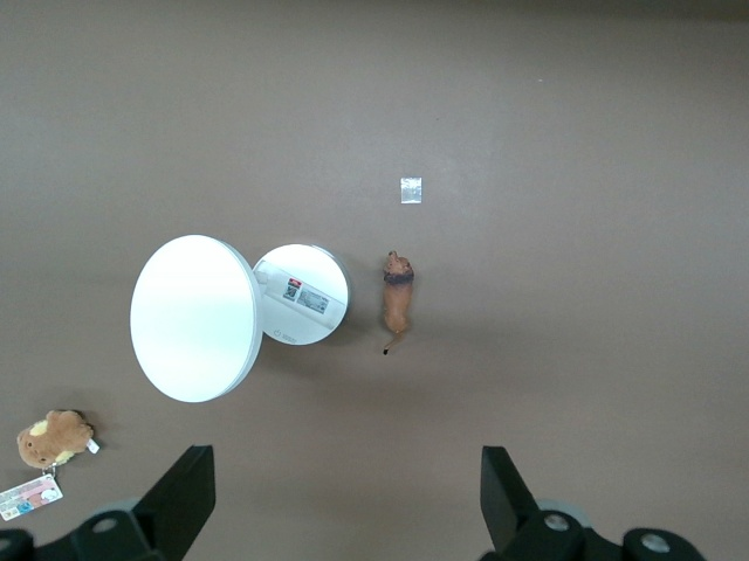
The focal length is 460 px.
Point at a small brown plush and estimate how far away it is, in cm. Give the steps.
Pixel: (59, 437)
Edges: (41, 421), (68, 460)
Span in pixels = √((68 - 41)² + (460 - 421)²) = 47 px
Real span ≈ 5.8 cm
Distance = focal length · real span / span in pixels = 460 · 5.8 / 47 = 56.8 cm
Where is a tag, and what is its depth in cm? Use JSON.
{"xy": [27, 497], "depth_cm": 59.6}
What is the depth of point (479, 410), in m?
0.568
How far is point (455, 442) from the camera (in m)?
0.574
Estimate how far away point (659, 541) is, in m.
0.094
